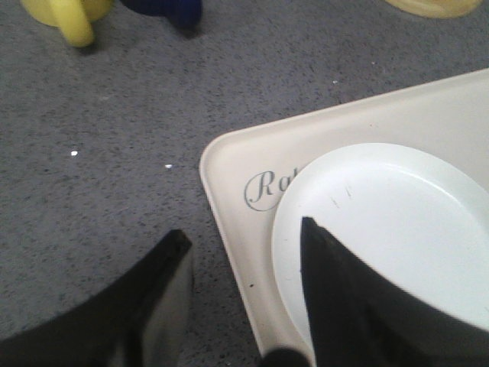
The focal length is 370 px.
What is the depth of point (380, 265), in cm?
27.5
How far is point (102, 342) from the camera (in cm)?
6.2
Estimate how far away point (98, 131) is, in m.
0.313
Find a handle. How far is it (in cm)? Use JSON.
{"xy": [69, 11], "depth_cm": 30.0}
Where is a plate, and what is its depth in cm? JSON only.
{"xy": [403, 209], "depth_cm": 29.8}
